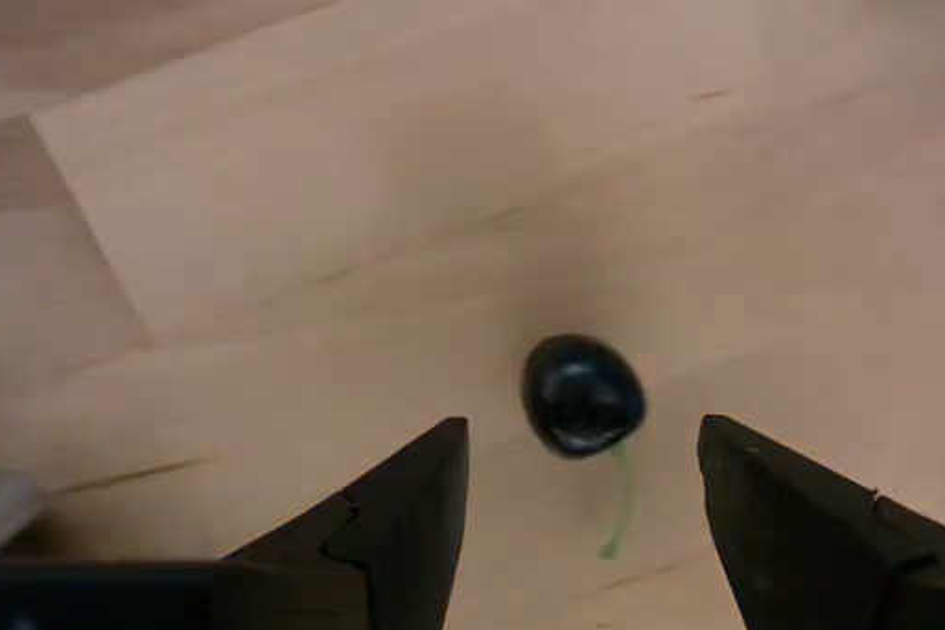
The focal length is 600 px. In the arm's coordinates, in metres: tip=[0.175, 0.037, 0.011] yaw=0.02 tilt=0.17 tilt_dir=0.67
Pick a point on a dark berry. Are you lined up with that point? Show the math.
Dark berry: at (584, 391)
Spot straight below the gripper: (561, 428)
Gap right in the picture ≈ 0.004 m
Gap up in the picture ≈ 0.007 m
Picture right, in the arm's axes = (cos(yaw), sin(yaw)) = (cos(0.02), sin(0.02)) = (1.000, 0.020)
Picture up, in the arm's axes = (-sin(yaw), cos(yaw)) = (-0.020, 1.000)
Move = gap right · picture right + gap up · picture up = 0.004 · (1.000, 0.020) + 0.007 · (-0.020, 1.000) = (0.004, 0.007) m
Target = tip + move = (0.175, 0.037) + (0.004, 0.007) = (0.179, 0.044) m
Distance to move = √(0.004² + 0.007²) = 0.008 m
Lined up (within 0.02 m)? 0.008 < 0.02, so yes
